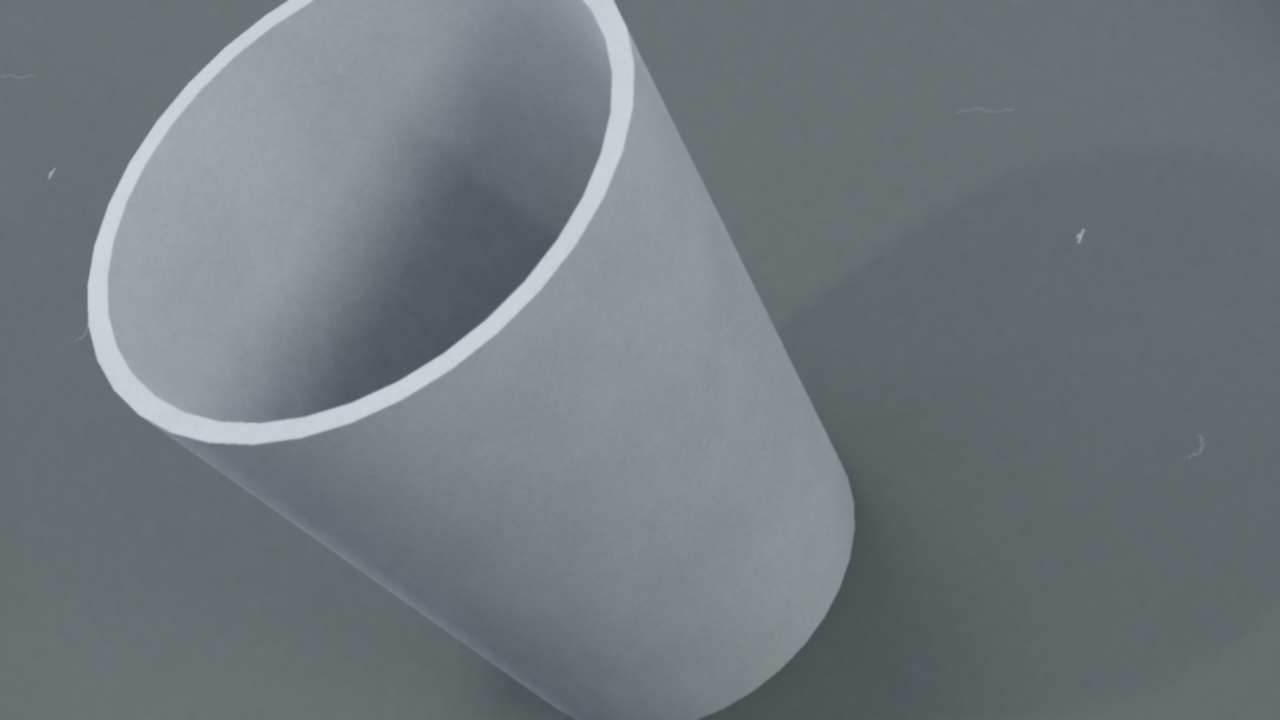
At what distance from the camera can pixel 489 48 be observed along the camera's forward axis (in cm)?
42.5

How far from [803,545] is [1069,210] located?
2.78 inches

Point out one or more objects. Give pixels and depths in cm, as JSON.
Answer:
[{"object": "cup", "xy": [553, 434], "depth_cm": 38.4}]

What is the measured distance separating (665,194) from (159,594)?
15.6cm

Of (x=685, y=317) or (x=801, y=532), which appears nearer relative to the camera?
(x=685, y=317)

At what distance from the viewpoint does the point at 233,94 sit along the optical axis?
16.70 inches

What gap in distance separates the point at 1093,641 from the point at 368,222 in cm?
11.6

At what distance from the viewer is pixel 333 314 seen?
1.450 feet

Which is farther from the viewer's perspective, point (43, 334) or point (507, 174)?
point (43, 334)

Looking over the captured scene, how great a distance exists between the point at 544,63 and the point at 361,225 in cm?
3.8

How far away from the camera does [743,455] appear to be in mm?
413

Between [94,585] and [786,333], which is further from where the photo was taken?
[94,585]

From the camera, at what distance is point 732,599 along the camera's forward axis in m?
0.424

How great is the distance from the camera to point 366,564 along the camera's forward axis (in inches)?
16.12

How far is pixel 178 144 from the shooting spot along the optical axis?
16.58 inches

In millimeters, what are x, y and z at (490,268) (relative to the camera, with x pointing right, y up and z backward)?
(-21, 13, -452)

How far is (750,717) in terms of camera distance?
0.438 m

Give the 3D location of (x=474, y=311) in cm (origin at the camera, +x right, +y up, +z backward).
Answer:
(-2.4, 0.7, -45.5)
